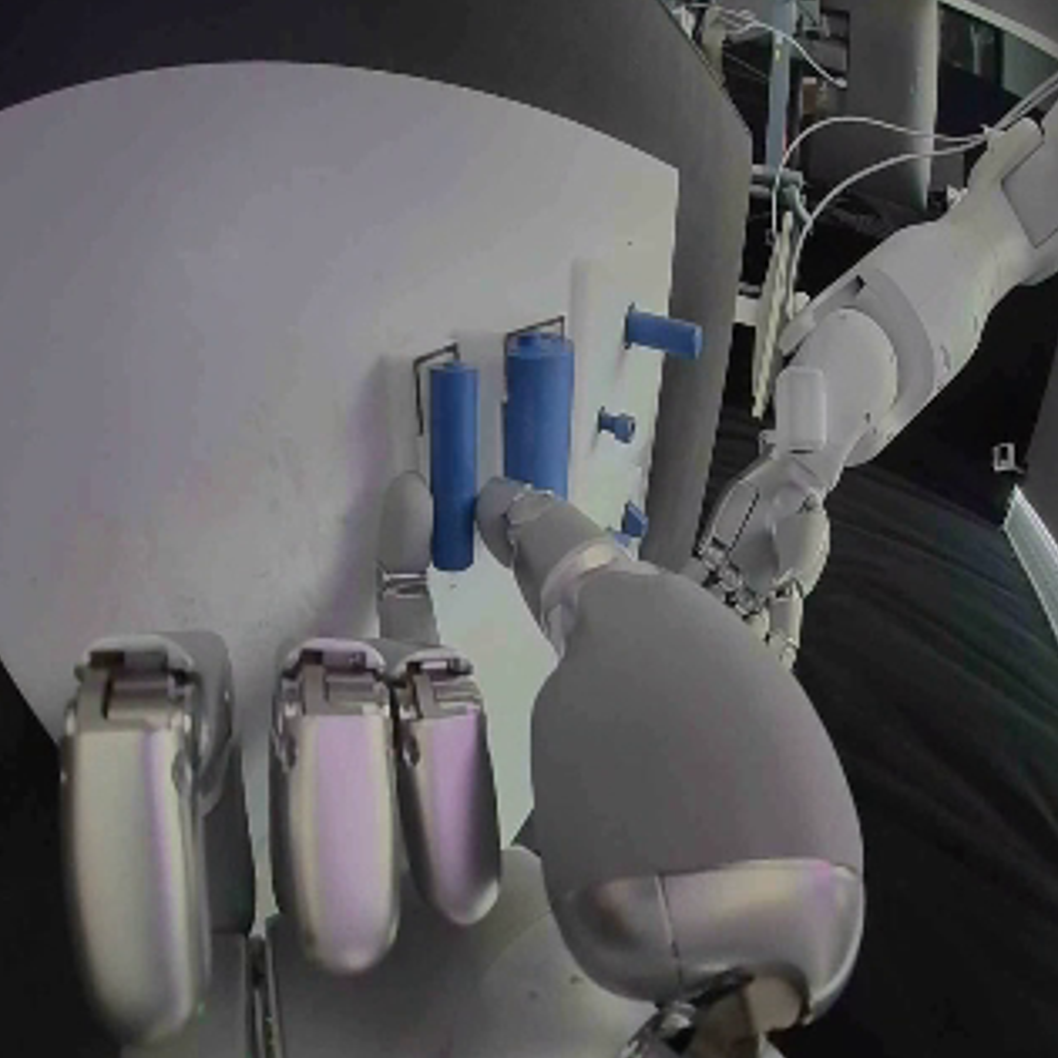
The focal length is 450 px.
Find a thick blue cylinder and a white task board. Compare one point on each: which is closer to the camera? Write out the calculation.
Thick blue cylinder: pixel (539, 408), depth ~ 14.7 cm
White task board: pixel (146, 344), depth ~ 7.1 cm
Comparison: 7.1 < 14.7
Closer to the camera: white task board
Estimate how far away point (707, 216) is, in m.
0.345
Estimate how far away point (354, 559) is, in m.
0.136
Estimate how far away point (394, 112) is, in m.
0.097
